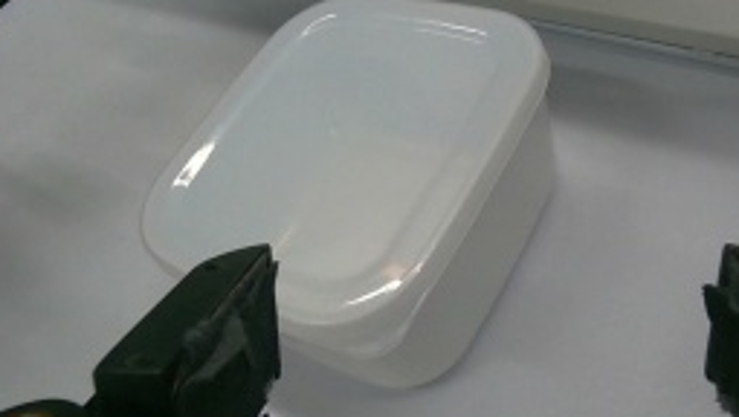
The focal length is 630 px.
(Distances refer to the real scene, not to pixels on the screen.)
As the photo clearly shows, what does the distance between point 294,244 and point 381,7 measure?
10.1 centimetres

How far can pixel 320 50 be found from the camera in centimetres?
23.5

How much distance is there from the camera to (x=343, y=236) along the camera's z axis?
0.590ft

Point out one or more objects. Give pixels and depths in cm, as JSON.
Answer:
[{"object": "white box", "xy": [355, 169], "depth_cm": 19.3}]

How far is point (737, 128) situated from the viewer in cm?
22.2

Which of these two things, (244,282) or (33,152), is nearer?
(244,282)

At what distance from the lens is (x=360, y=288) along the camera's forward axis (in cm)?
16.6

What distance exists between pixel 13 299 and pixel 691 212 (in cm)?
30.8

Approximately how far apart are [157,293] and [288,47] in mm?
124

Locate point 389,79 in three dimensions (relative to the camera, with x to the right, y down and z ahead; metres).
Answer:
(0.007, -0.042, 0.211)

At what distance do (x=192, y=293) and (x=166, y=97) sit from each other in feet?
1.021

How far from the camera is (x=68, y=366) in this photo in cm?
28.2

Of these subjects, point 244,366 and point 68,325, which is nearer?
point 244,366

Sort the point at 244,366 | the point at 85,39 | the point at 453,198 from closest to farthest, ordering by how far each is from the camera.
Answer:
the point at 244,366 → the point at 453,198 → the point at 85,39

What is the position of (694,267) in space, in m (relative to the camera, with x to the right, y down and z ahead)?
(0.109, 0.020, 0.199)

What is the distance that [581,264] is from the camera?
0.216 meters

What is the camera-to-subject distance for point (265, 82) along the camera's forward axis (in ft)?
0.776

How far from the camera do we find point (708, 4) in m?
0.243
